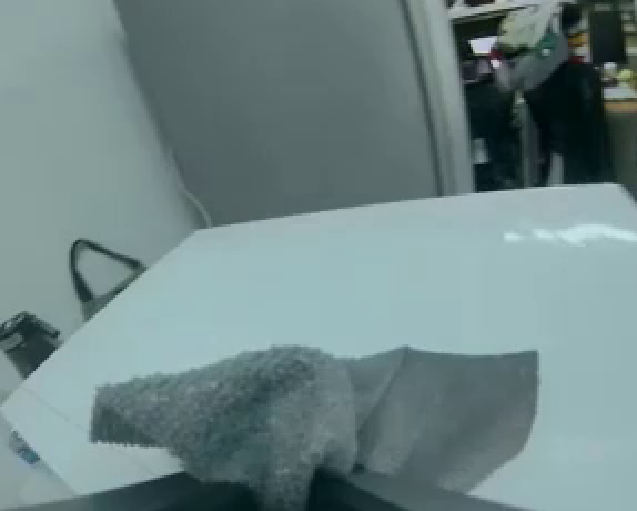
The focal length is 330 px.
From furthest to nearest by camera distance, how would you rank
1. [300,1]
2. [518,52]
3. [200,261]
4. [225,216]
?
[518,52], [225,216], [300,1], [200,261]

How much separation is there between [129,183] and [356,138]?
1.596 ft

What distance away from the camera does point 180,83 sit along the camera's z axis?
59.4cm

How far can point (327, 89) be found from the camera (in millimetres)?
548

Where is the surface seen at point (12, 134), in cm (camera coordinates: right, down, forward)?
(-53.5, -23.3, 44.7)

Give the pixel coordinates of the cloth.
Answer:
[298, 398]

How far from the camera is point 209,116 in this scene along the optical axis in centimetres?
61.7

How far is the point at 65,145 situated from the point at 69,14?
1.003 feet

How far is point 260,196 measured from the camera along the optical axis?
2.241 ft

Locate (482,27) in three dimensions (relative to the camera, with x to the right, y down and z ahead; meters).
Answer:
(1.343, -1.856, 2.371)

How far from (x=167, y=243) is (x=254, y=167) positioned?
286mm

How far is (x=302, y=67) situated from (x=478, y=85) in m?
1.526

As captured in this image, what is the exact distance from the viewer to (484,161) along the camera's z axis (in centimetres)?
191.9

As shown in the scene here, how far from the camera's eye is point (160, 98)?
0.619 meters

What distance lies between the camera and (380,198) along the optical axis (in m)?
0.624

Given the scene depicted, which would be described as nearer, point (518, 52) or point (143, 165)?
point (143, 165)

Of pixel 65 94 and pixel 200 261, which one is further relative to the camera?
pixel 65 94

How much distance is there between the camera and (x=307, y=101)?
56.5cm
